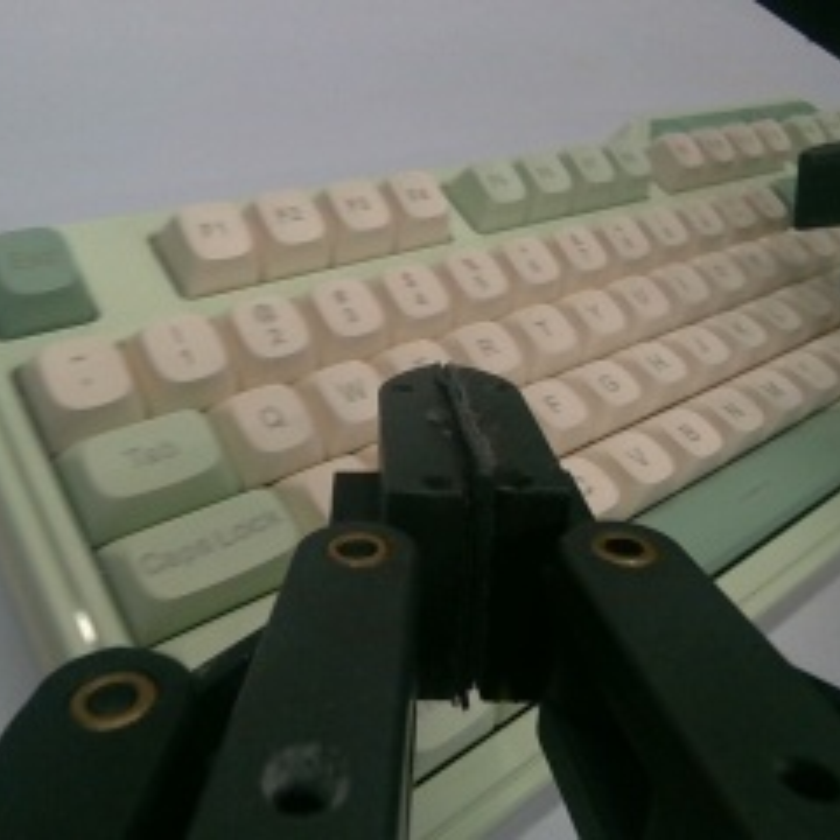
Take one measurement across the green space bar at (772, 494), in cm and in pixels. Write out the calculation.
Physical size ≈ 1.8 cm
Opposite edges: (750, 455), (790, 524)
Apparent size = sqrt((790 - 750)^2 + (524 - 455)^2) = 80 px
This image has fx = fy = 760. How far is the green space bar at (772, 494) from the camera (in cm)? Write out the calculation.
Distance = focal length * physical size / apparent size = 760 * 1.8 / 80 = 17.1 cm
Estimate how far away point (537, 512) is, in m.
0.08
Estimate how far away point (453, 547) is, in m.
0.08
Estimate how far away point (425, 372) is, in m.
0.12
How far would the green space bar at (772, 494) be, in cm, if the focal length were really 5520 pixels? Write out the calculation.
Distance = focal length * physical size / apparent size = 5520 * 1.8 / 80 = 124.2 cm
